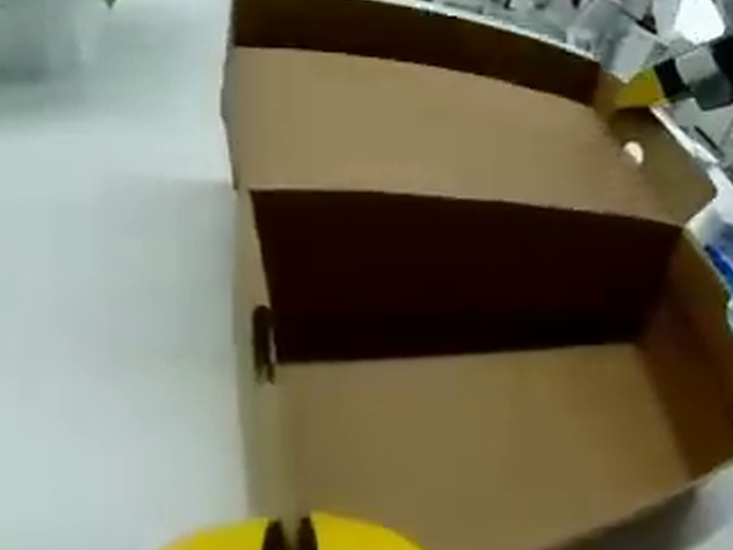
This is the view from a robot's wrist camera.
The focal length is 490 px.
- Of the brown cardboard shoe box at column 505, row 446 and the spot at column 172, row 494, is the latter farther from the camera?
- nope
- Of the spot at column 343, row 466 and the spot at column 279, row 496, is the latter farther from the camera?
- nope
- Of the spot at column 30, row 211 and the spot at column 665, row 523, is the latter farther from the camera?
- nope
- Of the spot at column 476, row 478 and the spot at column 266, row 87, is the latter farther from the camera?
- yep
- Please give distance of the brown cardboard shoe box at column 505, row 446 from the spot at column 343, row 466.
- 8 cm
- how far away is the spot at column 266, row 87 from the spot at column 30, row 211
- 18 cm
- How far does the spot at column 279, row 496 sit from the spot at column 476, row 478?
- 13 cm
- Length of the straight line joining the spot at column 172, row 494 and the spot at column 665, row 523?
- 28 cm
